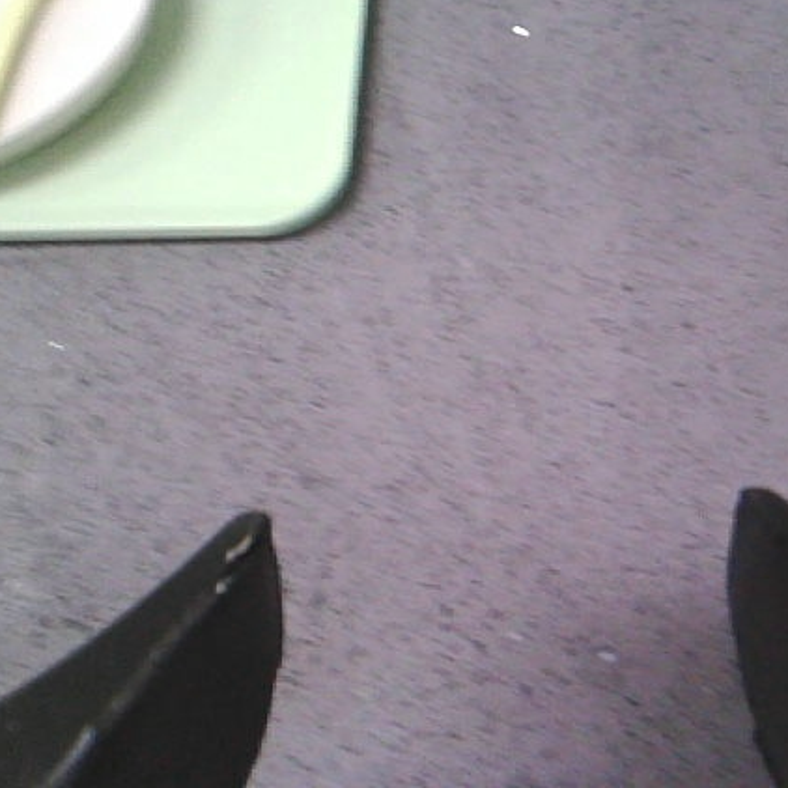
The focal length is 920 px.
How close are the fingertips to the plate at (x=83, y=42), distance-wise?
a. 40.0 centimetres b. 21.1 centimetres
a
